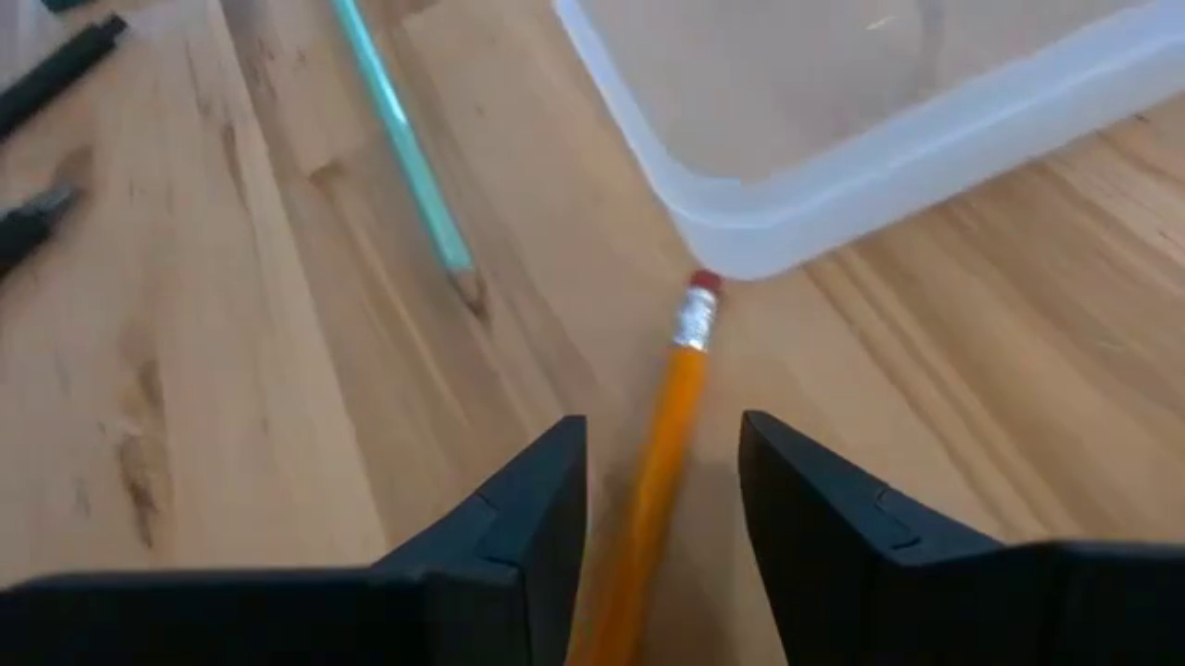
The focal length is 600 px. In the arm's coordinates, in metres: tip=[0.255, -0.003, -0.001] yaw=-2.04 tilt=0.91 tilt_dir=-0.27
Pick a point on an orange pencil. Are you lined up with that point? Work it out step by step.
Orange pencil: at (671, 400)
Where the gripper would land if lowered straight down: (670, 461)
Error right in the picture ≈ 0.001 m
Error up in the picture ≈ 0.013 m
Picture right, in the arm's axes = (cos(yaw), sin(yaw)) = (cos(-2.04), sin(-2.04)) = (-0.452, -0.892)
Picture up, in the arm's axes = (-sin(yaw), cos(yaw)) = (0.892, -0.452)
Move = error right × picture right + error up × picture up = 0.001 × (-0.452, -0.892) + 0.013 × (0.892, -0.452) = (0.011, -0.007) m
Goal = tip + move = (0.255, -0.003) + (0.011, -0.007) = (0.266, -0.010) m
Distance to move = √(0.011² + (-0.007)²) = 0.013 m
Lined up (within 0.02 m)? 0.013 < 0.02, so yes
